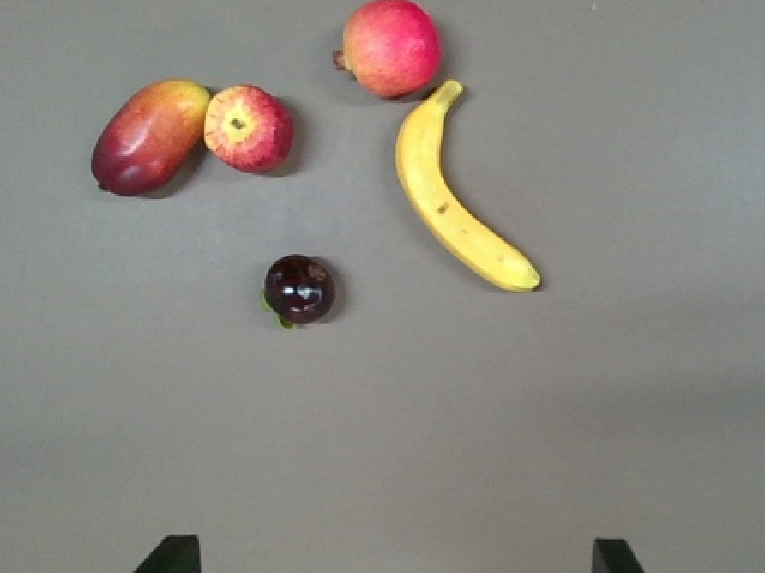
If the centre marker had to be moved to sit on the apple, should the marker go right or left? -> left
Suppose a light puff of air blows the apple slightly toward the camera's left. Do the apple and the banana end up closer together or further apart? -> further apart
